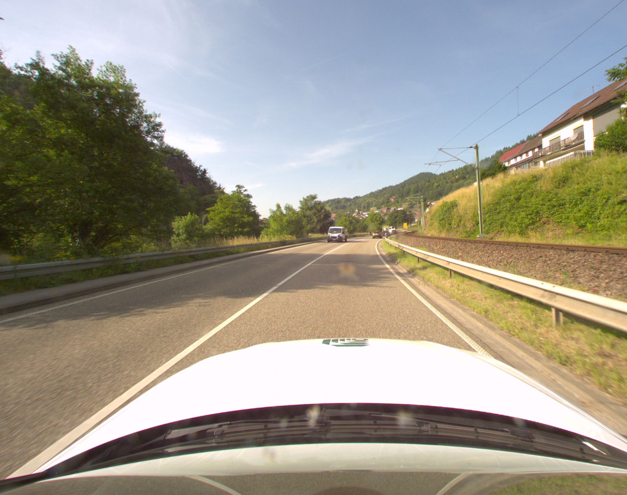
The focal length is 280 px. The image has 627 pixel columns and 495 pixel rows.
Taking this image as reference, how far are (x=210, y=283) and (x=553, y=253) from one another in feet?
32.7

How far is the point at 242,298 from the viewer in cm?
676

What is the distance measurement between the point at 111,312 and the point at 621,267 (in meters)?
10.2

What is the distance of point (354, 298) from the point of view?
6537mm

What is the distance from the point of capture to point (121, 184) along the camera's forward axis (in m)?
14.3

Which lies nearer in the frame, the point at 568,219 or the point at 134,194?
the point at 134,194

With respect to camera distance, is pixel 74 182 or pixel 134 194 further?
pixel 134 194

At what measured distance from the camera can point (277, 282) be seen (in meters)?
8.68

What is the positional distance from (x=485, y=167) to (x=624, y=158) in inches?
1278

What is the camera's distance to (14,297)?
22.0ft

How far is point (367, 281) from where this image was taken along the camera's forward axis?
28.8 ft

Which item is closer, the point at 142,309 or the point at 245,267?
the point at 142,309

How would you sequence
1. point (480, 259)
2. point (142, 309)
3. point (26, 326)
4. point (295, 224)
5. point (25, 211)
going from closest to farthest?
point (26, 326)
point (142, 309)
point (480, 259)
point (25, 211)
point (295, 224)

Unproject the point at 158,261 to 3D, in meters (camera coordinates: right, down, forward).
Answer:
(-6.46, 0.54, 12.75)

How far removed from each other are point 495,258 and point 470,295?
5164mm

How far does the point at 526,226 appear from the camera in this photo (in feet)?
62.5

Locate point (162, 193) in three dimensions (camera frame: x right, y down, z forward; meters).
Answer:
(-7.77, -2.84, 15.50)

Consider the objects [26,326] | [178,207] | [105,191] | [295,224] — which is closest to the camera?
[26,326]

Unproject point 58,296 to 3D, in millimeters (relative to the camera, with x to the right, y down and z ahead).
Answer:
(-5506, 1033, 6850)

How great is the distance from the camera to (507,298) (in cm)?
504

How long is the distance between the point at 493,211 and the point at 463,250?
603 inches

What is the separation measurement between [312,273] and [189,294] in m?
4.48

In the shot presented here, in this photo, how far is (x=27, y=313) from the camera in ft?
19.2
